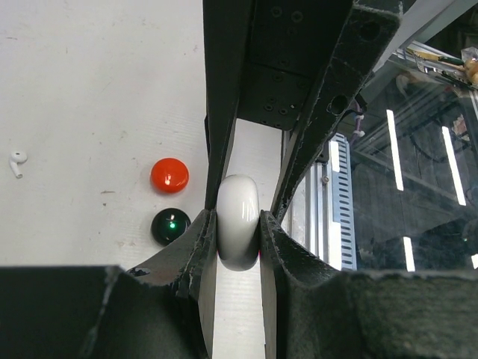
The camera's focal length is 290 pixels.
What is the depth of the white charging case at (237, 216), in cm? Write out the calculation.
Real size: about 4.7 cm
Opposite edges: (237, 174), (237, 271)
Size in the image = 271 - 174 = 97 px
Distance = focal length * real size / size in the image = 290 * 4.7 / 97 = 14.1 cm
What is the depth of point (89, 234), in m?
0.342
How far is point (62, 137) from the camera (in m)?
0.375
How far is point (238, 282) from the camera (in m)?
0.375
